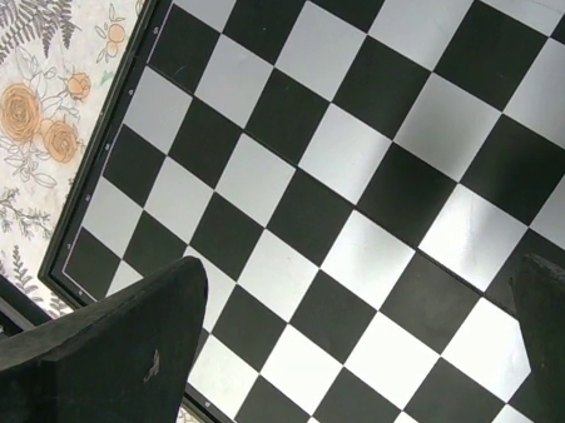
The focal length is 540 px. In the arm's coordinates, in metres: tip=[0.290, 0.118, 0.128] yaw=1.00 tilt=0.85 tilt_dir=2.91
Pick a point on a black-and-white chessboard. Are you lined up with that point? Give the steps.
Black-and-white chessboard: pixel (477, 81)
Going straight down, the gripper lands at: (443, 222)
Gap right in the image ≈ 0.014 m
Gap up in the image ≈ 0.061 m
Image right, in the arm's axes = (cos(yaw), sin(yaw)) = (cos(1.00), sin(1.00)) = (0.540, 0.841)
Image up, in the arm's axes = (-sin(yaw), cos(yaw)) = (-0.841, 0.540)
Move = gap right * image right + gap up * image up = 0.014 * (0.540, 0.841) + 0.061 * (-0.841, 0.540) = (-0.044, 0.045) m
Target = tip + move = (0.290, 0.118) + (-0.044, 0.045) = (0.246, 0.163) m
Length of the move = sqrt((-0.044)^2 + 0.045^2) = 0.063 m
Lined up (within 0.02 m)? 0.063 >= 0.02, so no
